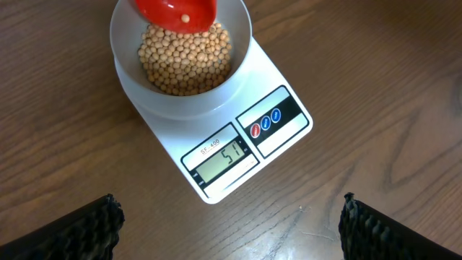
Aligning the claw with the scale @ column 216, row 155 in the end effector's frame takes 1.6 cm left and 6.1 cm down.
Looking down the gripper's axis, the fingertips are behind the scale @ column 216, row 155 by 14.1 cm.
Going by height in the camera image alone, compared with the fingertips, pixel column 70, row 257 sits lower.
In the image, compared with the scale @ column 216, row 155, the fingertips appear lower.
